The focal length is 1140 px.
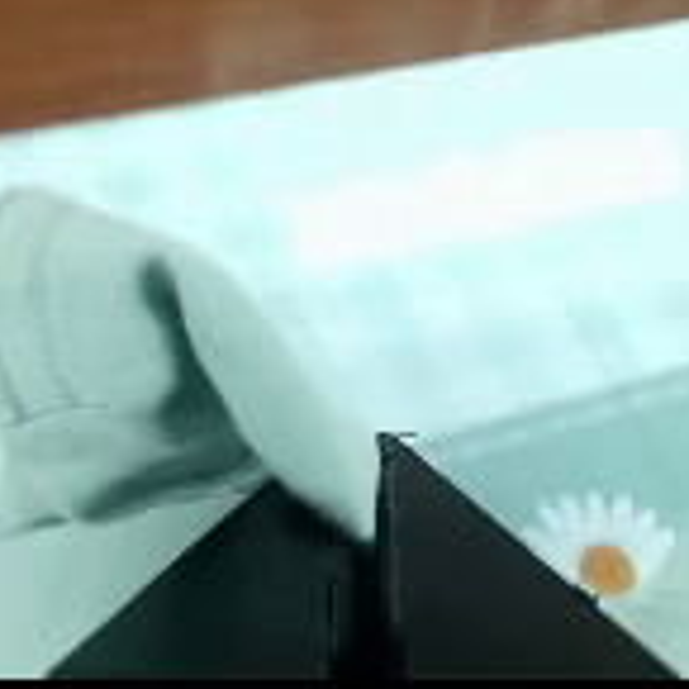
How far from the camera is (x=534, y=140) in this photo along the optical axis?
3.215 ft

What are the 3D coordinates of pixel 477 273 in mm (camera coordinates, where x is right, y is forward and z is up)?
(103, 885, 56)

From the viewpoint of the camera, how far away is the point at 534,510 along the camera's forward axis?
77.3cm

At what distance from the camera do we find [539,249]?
908mm

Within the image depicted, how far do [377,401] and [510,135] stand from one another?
30.5 cm

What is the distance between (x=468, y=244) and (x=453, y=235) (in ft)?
0.047

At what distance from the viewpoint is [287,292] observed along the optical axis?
2.803 feet

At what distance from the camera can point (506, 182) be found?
37.25 inches

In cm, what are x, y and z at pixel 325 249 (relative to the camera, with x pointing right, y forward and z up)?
(-1.5, 88.2, 7.4)

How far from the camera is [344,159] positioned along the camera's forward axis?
941 mm

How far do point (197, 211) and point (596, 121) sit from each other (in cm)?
36.9

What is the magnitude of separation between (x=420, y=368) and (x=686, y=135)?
0.370 meters

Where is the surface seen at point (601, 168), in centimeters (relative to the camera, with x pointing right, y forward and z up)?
(22.0, 96.9, 15.1)

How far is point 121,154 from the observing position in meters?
0.916

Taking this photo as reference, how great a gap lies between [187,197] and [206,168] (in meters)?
0.035

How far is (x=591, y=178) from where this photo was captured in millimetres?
961

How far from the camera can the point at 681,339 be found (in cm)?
87.1

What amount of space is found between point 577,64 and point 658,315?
29.2 cm
